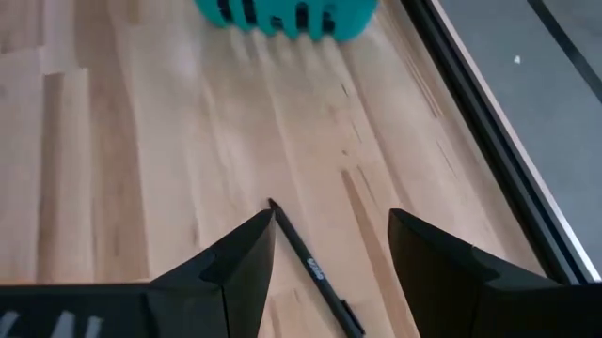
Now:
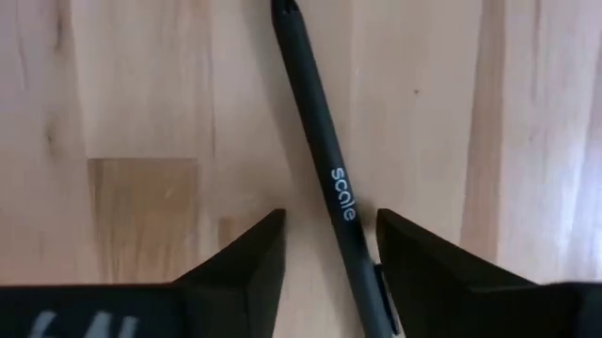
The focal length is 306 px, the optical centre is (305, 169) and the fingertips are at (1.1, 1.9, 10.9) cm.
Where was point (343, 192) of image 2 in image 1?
[315, 268]
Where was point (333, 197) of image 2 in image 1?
[310, 270]
